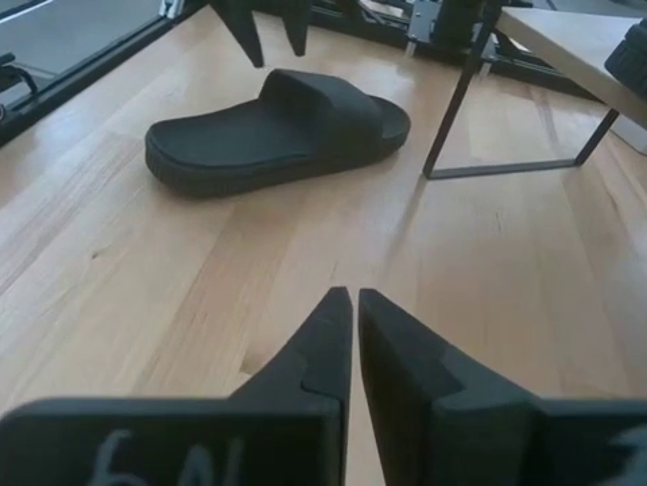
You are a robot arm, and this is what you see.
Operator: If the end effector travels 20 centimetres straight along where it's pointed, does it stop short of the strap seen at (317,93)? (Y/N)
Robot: Y
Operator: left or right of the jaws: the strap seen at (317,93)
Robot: left
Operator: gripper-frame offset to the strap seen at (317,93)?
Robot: left 1.0 centimetres, then up 4.4 centimetres, then forward 26.4 centimetres
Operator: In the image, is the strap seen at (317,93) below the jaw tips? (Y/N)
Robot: N
